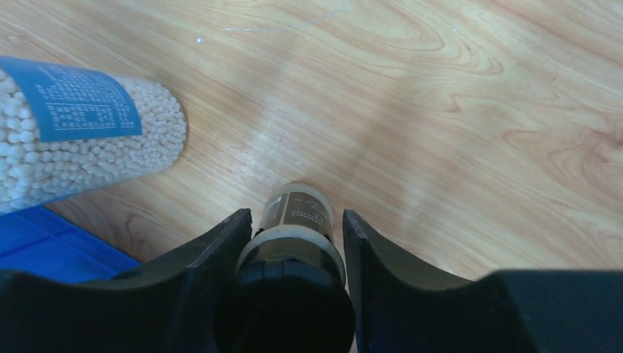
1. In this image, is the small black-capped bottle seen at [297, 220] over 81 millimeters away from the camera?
yes
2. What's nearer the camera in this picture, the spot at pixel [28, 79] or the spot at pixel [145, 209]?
the spot at pixel [28, 79]
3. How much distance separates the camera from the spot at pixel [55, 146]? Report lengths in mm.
114 millimeters
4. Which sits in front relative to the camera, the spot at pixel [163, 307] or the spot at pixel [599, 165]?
the spot at pixel [163, 307]
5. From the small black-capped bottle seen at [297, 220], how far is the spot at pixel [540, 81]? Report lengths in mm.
140 millimeters
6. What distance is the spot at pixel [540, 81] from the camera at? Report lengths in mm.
155 millimeters
